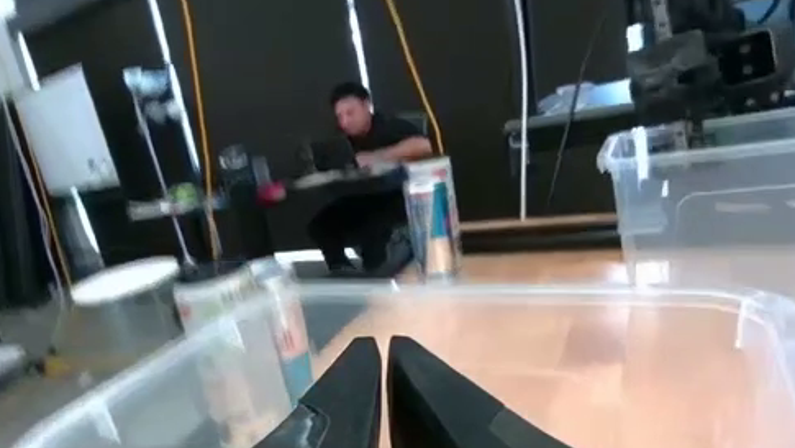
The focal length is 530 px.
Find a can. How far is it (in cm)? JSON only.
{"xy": [428, 201], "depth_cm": 66.0}
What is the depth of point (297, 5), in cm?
305.9
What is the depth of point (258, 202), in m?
2.346
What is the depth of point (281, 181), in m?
2.493
